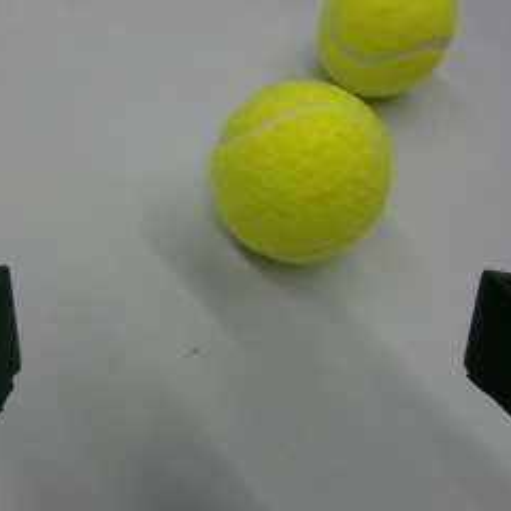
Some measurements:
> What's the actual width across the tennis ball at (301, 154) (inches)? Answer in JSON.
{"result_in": 2.4}
